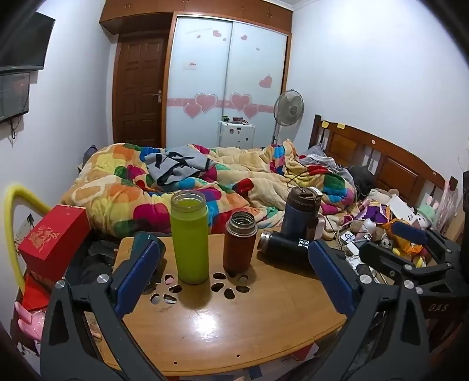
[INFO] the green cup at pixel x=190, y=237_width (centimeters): 5.8
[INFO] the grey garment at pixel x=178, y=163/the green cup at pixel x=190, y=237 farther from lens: grey garment
